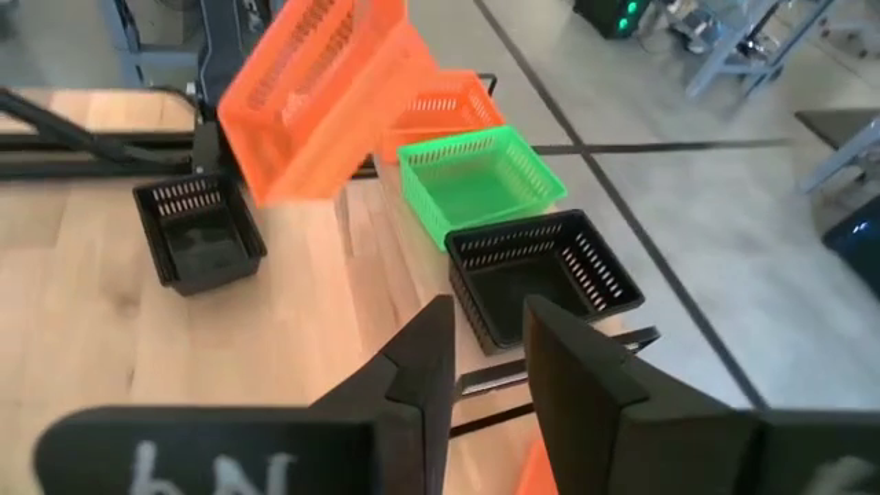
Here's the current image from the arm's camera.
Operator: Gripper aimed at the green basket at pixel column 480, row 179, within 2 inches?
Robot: no
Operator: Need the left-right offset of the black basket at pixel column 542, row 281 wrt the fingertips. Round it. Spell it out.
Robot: right: four inches
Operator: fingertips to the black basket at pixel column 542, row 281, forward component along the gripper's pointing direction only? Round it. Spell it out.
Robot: thirteen inches
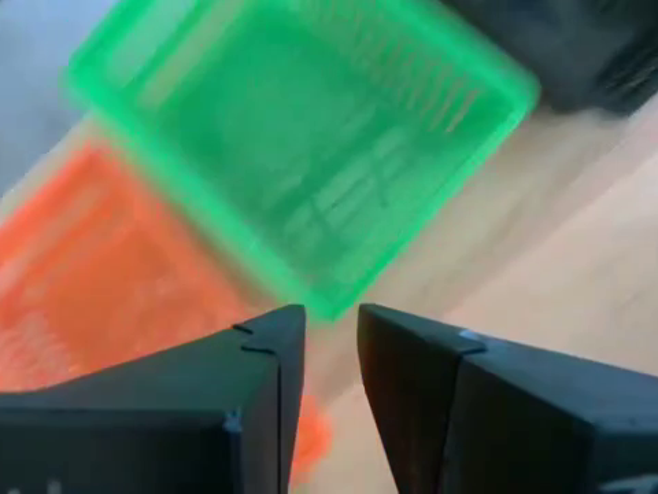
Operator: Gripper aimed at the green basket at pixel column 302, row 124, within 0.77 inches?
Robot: no
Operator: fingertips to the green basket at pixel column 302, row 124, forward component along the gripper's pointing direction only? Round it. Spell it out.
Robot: five inches
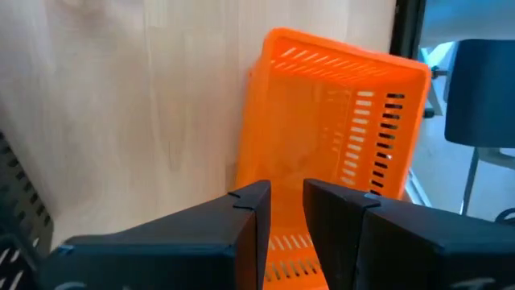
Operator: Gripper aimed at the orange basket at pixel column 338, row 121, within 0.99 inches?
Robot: no
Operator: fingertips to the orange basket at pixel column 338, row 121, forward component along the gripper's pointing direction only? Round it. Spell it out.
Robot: five inches
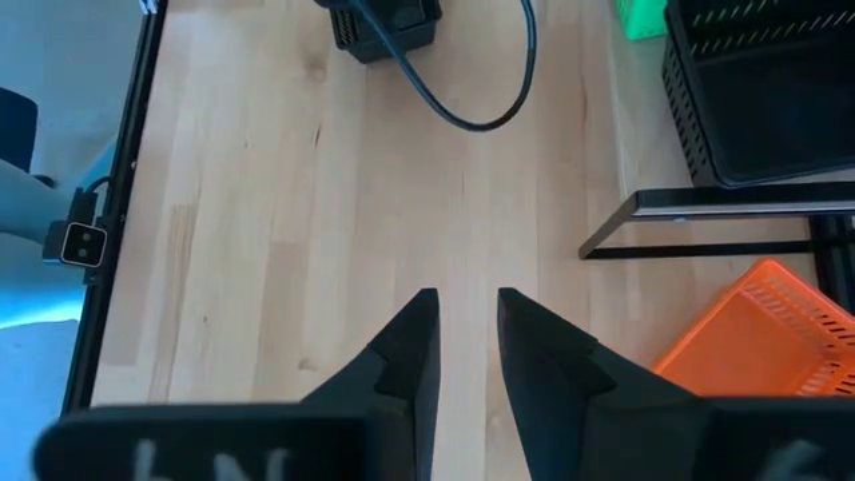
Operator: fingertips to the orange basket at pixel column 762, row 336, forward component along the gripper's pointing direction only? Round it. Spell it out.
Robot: nine inches
